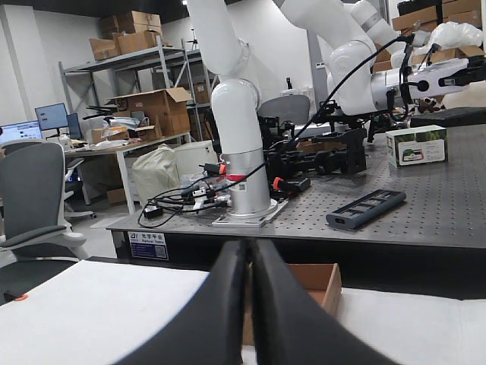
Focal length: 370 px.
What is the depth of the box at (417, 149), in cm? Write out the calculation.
Actual size: about 10.9 cm
Opposite edges: (415, 128), (419, 163)
Size in pixels = sqrt((419 - 415)^2 + (163 - 128)^2) = 35 px
Depth = focal length * actual size / size in pixels = 370 * 10.9 / 35 = 115.2 cm
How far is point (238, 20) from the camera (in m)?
5.423
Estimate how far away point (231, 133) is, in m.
0.836
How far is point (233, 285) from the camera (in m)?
0.088
